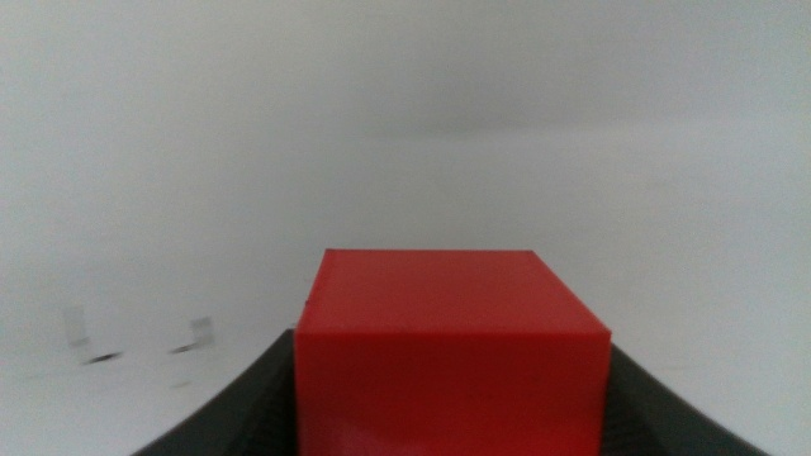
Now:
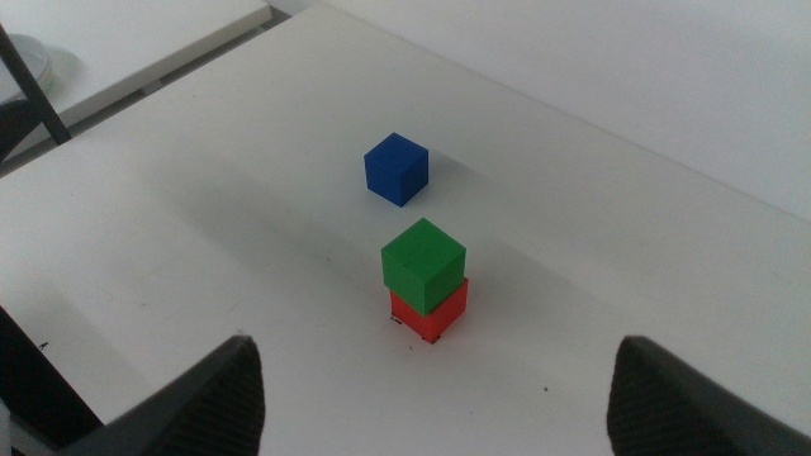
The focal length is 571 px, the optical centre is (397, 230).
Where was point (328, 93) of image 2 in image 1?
out of view
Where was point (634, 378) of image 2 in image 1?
on the gripper
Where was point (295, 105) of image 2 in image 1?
out of view
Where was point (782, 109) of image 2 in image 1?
out of view
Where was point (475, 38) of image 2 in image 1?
out of view
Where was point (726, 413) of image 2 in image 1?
on the gripper
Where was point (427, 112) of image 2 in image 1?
out of view
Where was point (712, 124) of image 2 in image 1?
out of view
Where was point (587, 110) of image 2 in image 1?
out of view
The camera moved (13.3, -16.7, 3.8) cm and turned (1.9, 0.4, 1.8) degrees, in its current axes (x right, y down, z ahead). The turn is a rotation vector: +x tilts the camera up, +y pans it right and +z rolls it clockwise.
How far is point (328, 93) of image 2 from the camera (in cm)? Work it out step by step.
Match in image 1: out of view, so can't triangulate
Estimated depth ≈ 75.9 cm
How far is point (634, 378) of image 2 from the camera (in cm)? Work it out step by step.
Match in image 1: it moves with the camera, so can't triangulate
Estimated depth ≈ 10.5 cm
